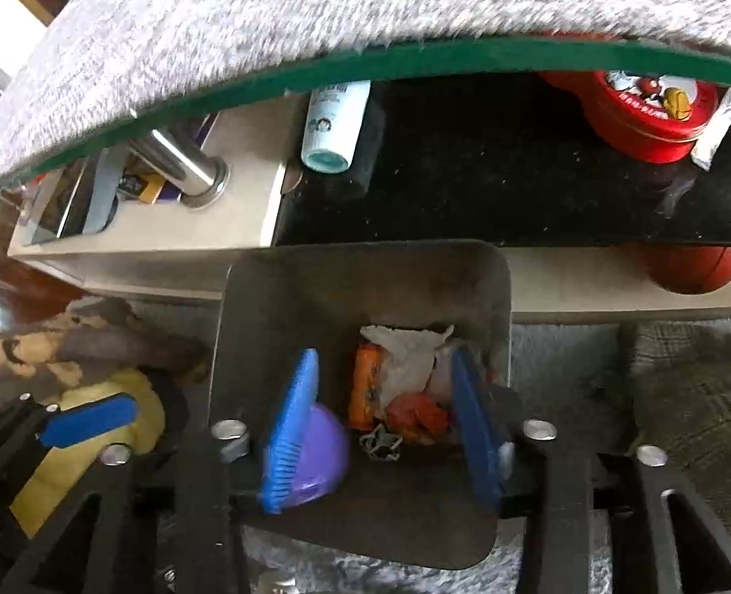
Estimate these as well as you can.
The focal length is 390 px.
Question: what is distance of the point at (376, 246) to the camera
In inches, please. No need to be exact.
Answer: 9 in

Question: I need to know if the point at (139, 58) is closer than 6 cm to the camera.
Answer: no

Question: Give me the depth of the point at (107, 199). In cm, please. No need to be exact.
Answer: 35 cm

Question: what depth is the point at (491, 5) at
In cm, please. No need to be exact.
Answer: 7 cm

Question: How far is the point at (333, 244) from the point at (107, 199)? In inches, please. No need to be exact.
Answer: 11 in

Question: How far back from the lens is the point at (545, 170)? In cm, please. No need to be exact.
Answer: 24 cm

